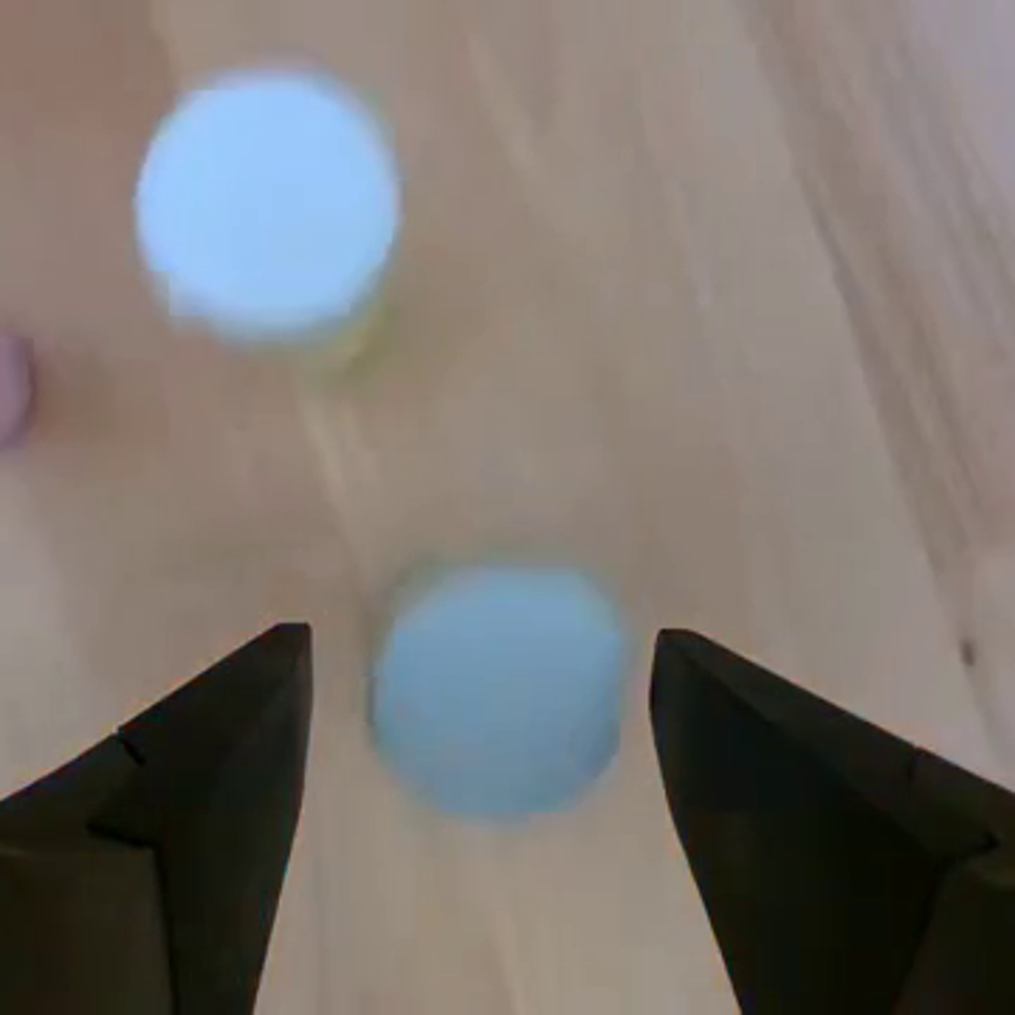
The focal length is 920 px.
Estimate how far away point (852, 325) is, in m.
0.153
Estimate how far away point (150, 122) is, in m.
0.153
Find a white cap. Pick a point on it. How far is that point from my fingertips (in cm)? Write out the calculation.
Where the fingertips would meet: at (487, 676), depth ≈ 11.0 cm
White cap: at (272, 179), depth ≈ 9.1 cm
Forward = object depth - fingertip depth = 9.1 - 11.0 = -1.9 cm
Right of the fingertips ≈ -2.3 cm
Down from the fingertips ≈ -5.3 cm
Distance = √(forward² + right² + down²) = √((-1.9)² + (-2.3)² + (-5.3)²) = 6.1 cm
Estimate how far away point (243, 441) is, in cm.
15.3
